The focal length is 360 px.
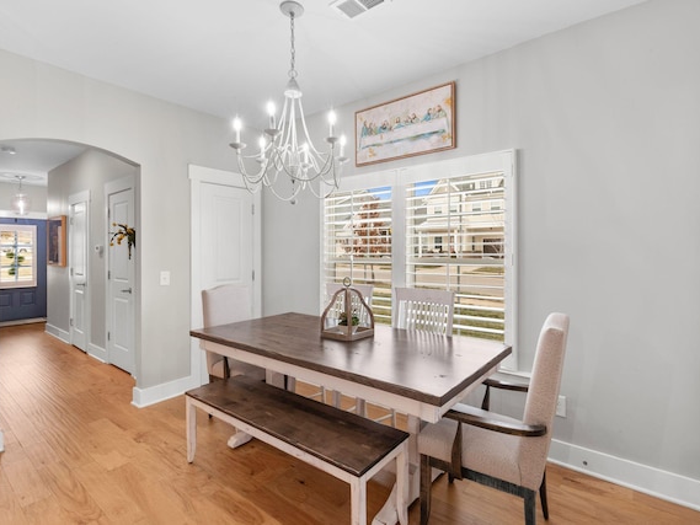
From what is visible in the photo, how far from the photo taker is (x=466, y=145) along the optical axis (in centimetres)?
272

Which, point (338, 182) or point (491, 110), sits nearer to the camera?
point (491, 110)

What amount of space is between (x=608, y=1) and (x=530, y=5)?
0.43 metres

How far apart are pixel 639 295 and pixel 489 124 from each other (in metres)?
1.49

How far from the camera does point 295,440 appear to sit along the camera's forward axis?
5.59ft

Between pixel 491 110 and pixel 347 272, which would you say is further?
pixel 347 272

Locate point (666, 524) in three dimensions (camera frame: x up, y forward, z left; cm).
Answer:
(-131, 174, -159)

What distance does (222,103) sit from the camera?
140 inches

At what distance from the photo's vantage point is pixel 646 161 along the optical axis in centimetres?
199

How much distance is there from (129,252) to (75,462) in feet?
7.86

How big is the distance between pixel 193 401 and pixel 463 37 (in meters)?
2.97

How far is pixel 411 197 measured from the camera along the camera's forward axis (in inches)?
119

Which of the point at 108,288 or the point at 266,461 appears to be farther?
the point at 108,288

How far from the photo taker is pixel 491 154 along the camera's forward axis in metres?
2.56

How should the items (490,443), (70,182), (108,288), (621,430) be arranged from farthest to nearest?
(70,182) → (108,288) → (621,430) → (490,443)

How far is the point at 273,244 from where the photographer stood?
4192mm

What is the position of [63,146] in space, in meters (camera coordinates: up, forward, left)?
(1.51, 4.87, 3.74)

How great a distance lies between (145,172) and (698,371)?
4272 millimetres

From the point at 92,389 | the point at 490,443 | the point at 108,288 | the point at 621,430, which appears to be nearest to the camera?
the point at 490,443

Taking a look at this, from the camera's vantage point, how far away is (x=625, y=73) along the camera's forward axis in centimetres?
205

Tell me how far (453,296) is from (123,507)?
2243 millimetres

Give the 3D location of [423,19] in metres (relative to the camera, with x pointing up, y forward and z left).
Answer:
(1.52, 2.23, -0.47)

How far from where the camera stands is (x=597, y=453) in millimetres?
2140
